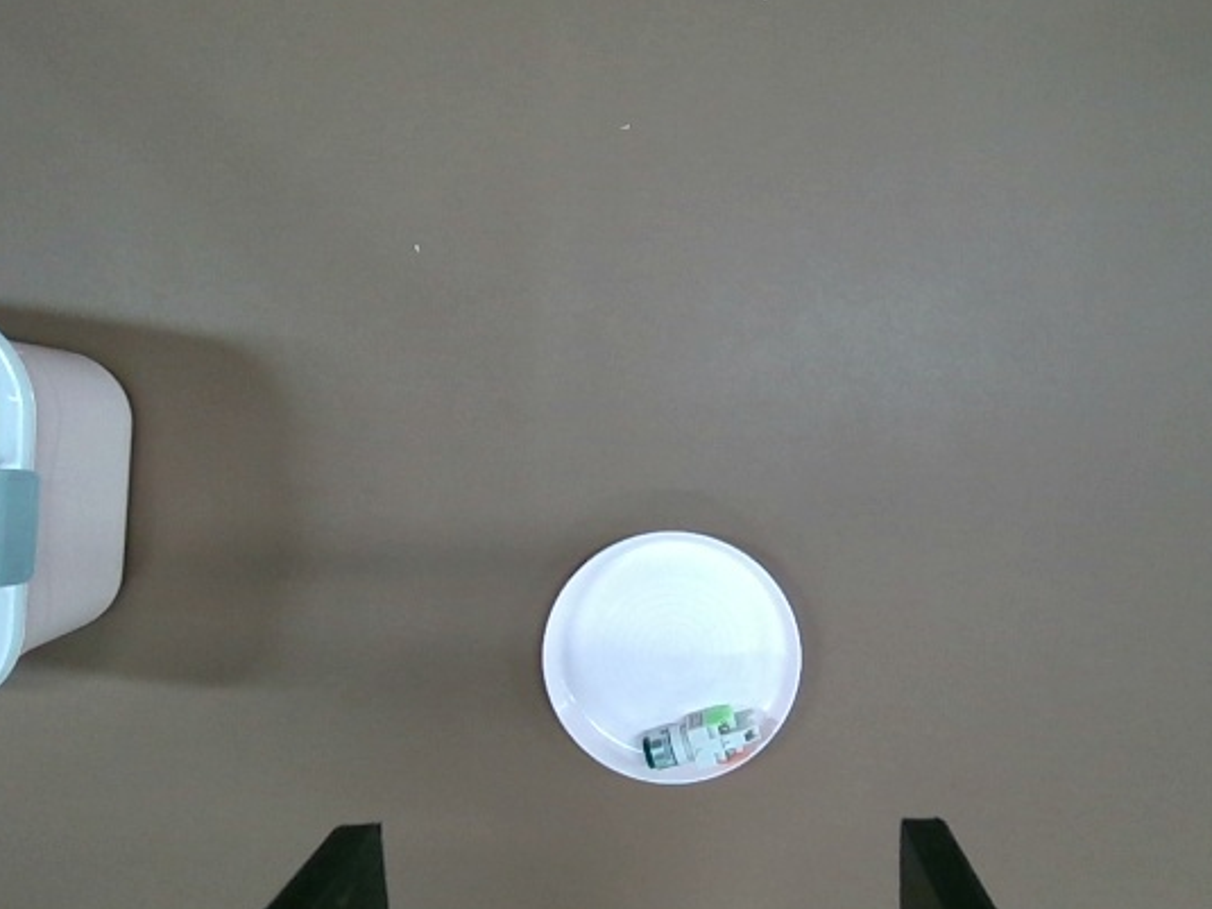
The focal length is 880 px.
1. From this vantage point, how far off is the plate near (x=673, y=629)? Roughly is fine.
Somewhere near 64 cm.
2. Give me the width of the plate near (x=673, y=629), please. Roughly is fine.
Somewhere near 18 cm.
